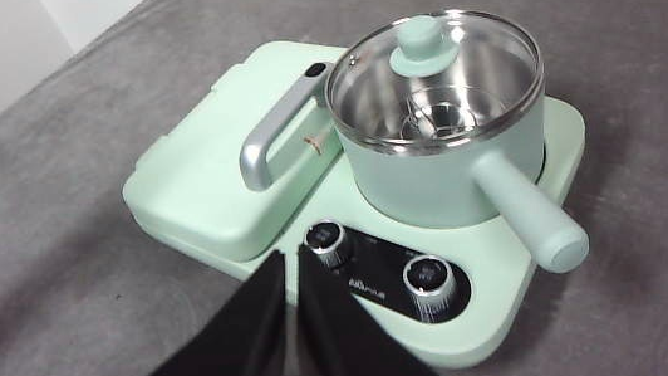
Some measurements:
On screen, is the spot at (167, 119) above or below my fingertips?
Above
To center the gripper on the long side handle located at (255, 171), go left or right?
left
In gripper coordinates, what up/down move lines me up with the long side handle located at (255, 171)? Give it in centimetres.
12 down
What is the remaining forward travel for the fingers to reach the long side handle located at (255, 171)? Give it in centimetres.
31
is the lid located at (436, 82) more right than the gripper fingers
Yes
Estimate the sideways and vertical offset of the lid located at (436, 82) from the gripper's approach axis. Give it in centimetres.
11 right / 5 down
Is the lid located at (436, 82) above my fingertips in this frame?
Yes
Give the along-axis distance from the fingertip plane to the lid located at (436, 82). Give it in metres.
0.31
